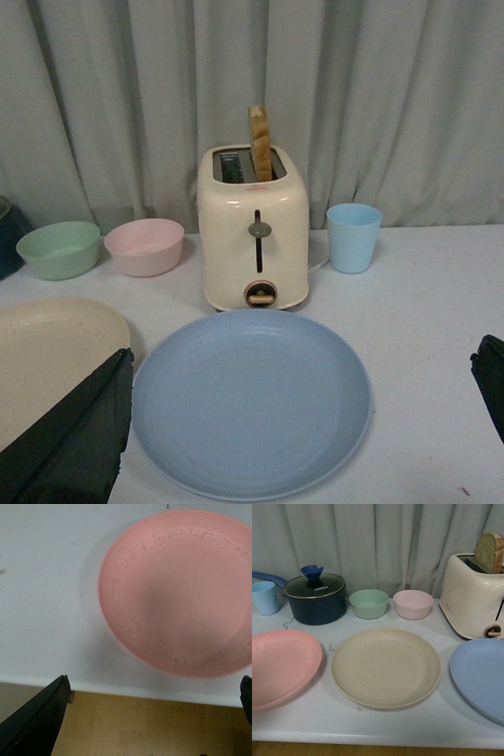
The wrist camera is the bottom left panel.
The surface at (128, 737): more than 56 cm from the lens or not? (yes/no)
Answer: Yes.
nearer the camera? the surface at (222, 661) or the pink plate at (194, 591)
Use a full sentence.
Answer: Looking at the surface at (222, 661) and the pink plate at (194, 591), what sits nearer the lens is the surface at (222, 661).
